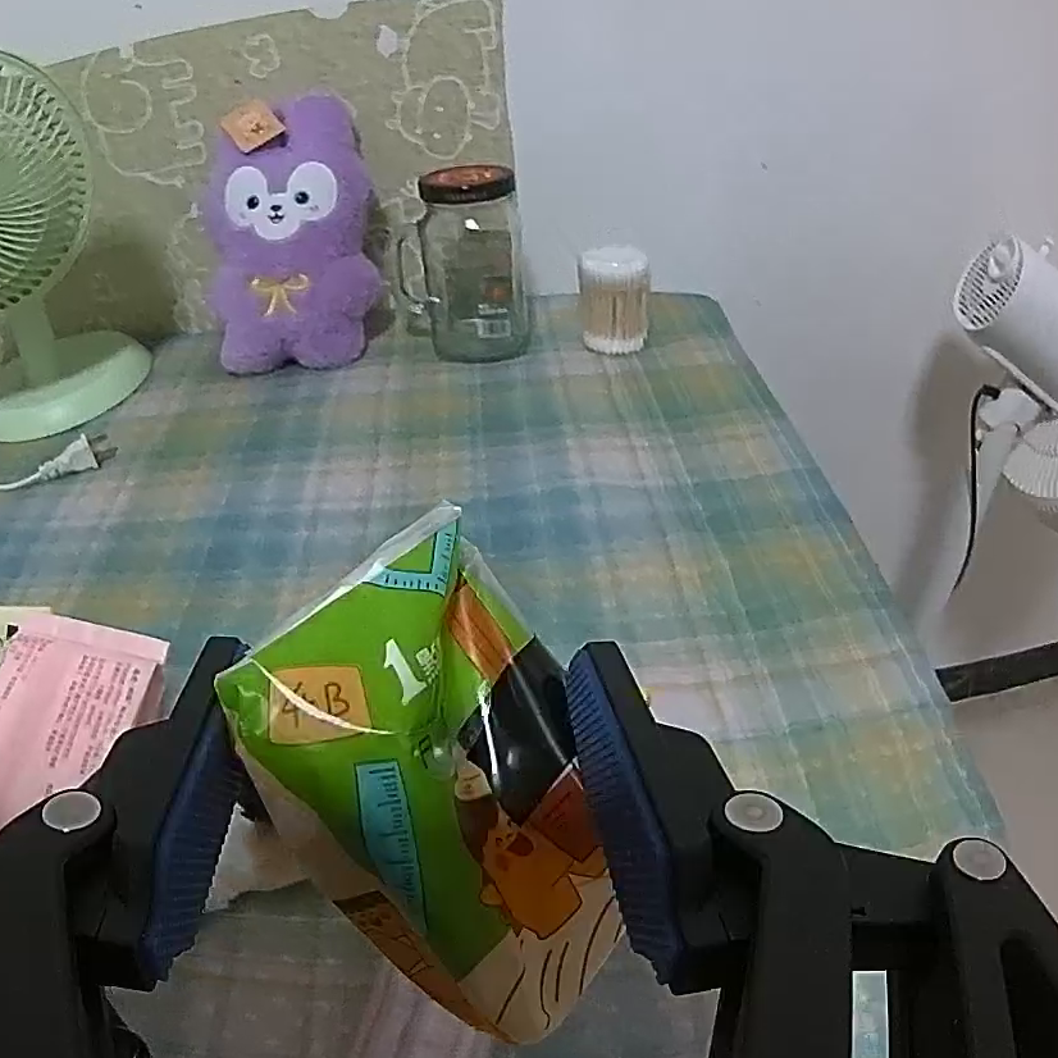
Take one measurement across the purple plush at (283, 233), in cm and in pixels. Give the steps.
Real size: about 12.1 cm
Edge pixels: (215, 242), (365, 224)
Size in pixels = sqrt((365 - 215)^2 + (242 - 224)^2) = 151 px
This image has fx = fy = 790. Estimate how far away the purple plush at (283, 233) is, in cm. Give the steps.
Distance from the camera = focal length * real size / size in pixels = 790 * 12.1 / 151 = 63.3 cm
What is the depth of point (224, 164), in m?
0.594
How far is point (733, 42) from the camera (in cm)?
55.9
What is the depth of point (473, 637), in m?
0.117
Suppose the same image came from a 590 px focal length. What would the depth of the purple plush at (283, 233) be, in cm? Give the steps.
Distance from the camera = focal length * real size / size in pixels = 590 * 12.1 / 151 = 47.3 cm
